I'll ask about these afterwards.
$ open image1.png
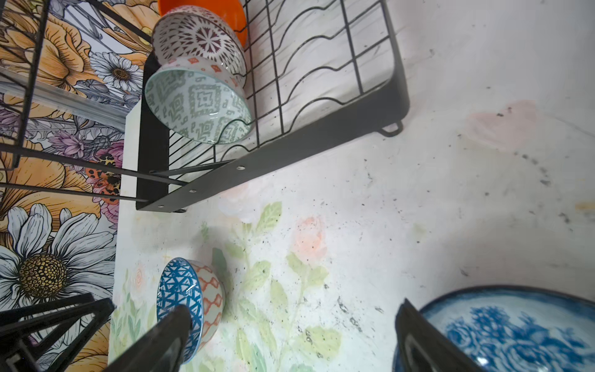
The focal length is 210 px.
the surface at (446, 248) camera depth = 15.6 centimeters
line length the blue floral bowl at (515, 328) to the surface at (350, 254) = 11.0 centimeters
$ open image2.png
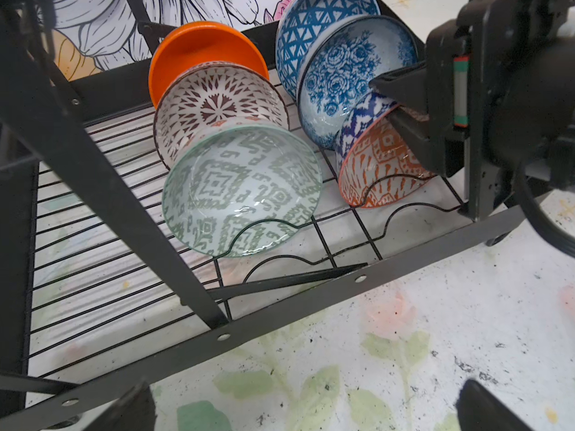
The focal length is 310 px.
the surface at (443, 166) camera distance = 16.4 centimeters
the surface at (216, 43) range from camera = 31.1 centimeters
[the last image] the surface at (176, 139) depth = 28.1 centimeters
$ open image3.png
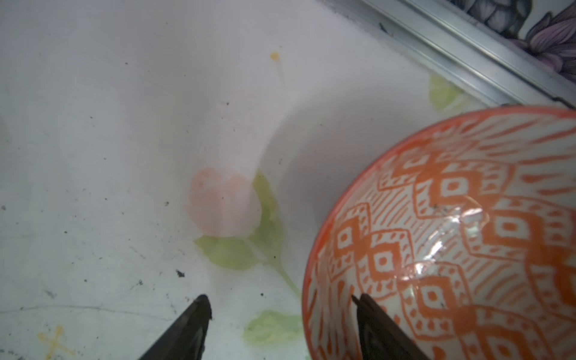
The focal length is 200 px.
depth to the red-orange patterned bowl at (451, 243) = 10.0 centimeters
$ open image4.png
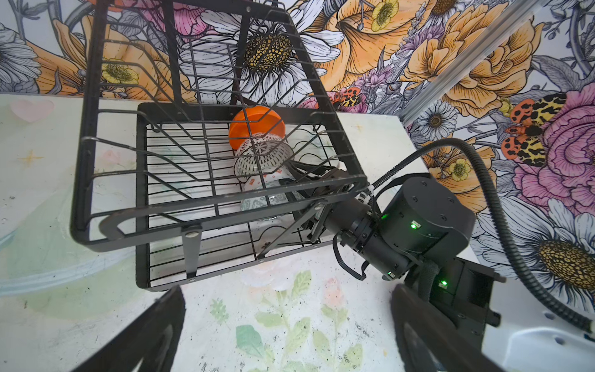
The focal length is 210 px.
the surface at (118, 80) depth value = 39.4 centimeters
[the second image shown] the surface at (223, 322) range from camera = 19.8 centimeters
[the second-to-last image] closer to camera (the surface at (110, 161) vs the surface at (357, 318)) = The surface at (357, 318)
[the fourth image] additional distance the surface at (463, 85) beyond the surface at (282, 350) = 30.7 centimeters
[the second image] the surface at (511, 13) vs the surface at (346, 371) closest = The surface at (511, 13)
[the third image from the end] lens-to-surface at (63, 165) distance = 8.0 centimeters
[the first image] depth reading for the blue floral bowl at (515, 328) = 12.3 centimeters
